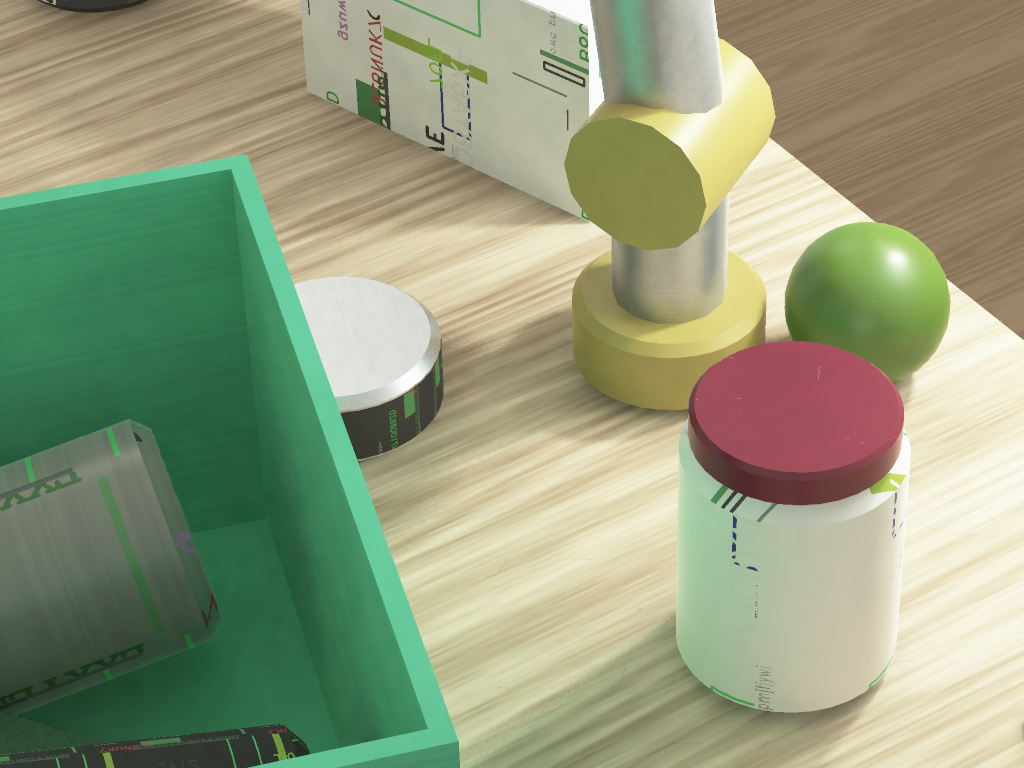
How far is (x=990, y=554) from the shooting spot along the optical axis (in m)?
1.17

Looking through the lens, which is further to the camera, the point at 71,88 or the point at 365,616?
the point at 71,88

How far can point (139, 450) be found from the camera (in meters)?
1.06

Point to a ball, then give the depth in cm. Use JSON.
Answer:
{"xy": [870, 296], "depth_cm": 120.7}

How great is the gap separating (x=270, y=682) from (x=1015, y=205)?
1886mm

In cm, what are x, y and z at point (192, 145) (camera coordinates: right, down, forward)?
(-14.5, -10.8, 139.6)

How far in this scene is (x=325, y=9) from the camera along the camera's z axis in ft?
4.54

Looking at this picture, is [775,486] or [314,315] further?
[314,315]

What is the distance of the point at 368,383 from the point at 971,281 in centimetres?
168.1

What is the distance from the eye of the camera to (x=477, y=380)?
126.2cm

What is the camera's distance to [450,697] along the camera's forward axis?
1.12 m

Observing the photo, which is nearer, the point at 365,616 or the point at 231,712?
the point at 365,616

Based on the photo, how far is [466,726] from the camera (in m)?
1.11

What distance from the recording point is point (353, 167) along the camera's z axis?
54.30 inches

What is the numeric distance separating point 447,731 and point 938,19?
2.37 m

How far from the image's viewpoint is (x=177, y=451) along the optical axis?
1.16 meters

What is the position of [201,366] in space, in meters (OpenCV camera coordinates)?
(-0.115, -0.006, 1.140)

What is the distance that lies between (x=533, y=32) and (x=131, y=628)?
0.37 metres
